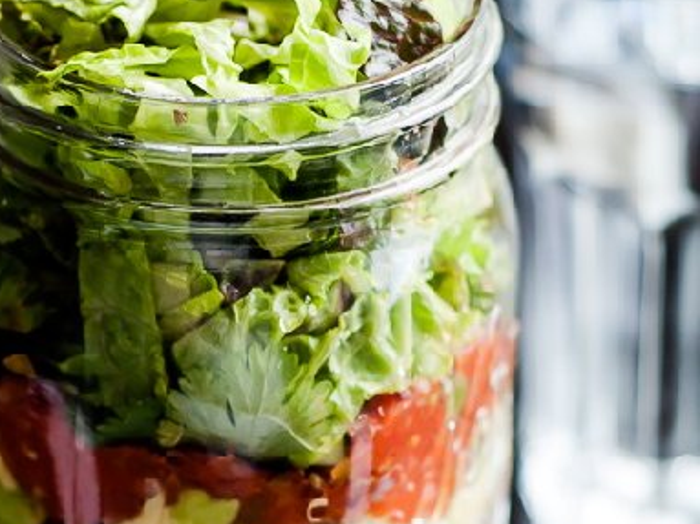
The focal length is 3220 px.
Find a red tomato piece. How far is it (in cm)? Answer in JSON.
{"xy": [410, 453], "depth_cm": 52.7}
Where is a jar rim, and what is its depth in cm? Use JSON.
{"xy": [366, 88], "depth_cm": 49.5}
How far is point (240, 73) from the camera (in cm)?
50.4
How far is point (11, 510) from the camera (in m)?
0.54
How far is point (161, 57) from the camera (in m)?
0.50
